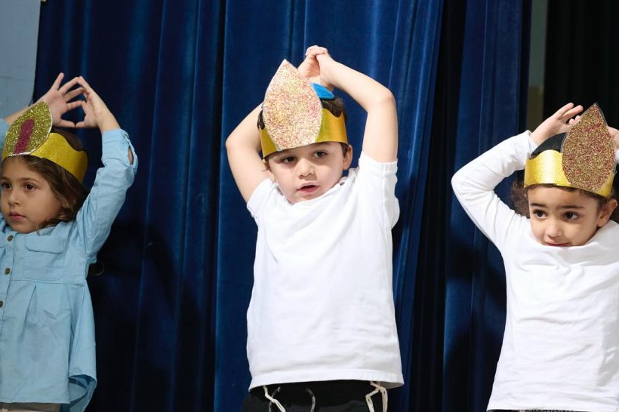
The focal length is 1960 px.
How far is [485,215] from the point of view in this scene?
431 cm

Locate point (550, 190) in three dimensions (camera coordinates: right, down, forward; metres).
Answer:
(0.50, -0.03, 4.03)

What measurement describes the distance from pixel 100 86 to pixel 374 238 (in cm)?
162

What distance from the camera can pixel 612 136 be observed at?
420 centimetres

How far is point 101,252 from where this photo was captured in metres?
5.28

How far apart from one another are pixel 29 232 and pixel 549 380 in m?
1.48

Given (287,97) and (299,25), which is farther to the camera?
(299,25)

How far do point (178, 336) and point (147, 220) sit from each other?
337mm

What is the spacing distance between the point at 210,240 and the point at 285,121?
106cm

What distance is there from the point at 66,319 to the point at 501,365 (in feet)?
3.67

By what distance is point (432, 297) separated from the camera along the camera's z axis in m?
4.69

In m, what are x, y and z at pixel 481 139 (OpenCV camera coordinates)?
(0.40, -0.15, 4.57)

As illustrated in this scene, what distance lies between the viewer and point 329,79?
4379 mm

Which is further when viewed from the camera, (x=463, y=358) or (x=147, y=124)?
(x=147, y=124)

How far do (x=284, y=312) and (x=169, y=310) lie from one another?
3.92ft

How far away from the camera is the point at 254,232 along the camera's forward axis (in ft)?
16.3

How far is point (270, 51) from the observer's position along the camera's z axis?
16.5ft

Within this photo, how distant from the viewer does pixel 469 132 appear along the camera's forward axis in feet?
15.1

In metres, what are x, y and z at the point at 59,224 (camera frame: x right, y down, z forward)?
(-0.61, 0.05, 4.81)

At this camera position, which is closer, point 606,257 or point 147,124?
point 606,257

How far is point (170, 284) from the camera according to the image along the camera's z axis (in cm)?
511
